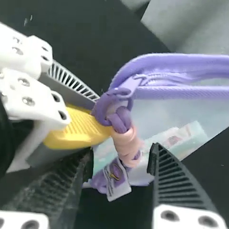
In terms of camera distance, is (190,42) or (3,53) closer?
(3,53)

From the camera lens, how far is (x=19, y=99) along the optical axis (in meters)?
0.075

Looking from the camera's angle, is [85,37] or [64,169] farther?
[85,37]

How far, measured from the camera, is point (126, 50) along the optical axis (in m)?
0.414

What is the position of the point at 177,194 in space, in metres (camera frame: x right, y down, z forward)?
(0.025, 0.031, 0.088)

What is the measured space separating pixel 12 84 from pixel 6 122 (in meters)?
0.014

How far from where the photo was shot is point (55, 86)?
0.119 m

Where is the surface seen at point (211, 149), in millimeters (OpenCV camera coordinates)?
(165, 60, 381)

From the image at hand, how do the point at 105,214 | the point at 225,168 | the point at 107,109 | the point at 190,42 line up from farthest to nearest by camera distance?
the point at 190,42, the point at 225,168, the point at 105,214, the point at 107,109

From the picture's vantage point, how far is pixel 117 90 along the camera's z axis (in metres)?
0.105

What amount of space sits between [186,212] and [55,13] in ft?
1.327

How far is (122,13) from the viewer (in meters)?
0.459

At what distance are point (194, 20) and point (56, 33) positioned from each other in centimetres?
36.4

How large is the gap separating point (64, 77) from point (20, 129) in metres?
0.054

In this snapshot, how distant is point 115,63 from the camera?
38.8 centimetres

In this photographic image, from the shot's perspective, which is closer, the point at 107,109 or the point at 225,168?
the point at 107,109

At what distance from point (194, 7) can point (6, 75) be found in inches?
22.33

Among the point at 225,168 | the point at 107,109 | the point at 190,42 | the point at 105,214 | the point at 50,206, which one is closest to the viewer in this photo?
the point at 50,206

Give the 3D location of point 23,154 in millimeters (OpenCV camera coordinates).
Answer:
(-38, 17, 90)

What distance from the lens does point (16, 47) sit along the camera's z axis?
0.092 meters

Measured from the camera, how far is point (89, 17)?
417mm

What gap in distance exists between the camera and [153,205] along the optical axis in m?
0.081

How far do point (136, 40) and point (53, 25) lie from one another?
6.47 inches
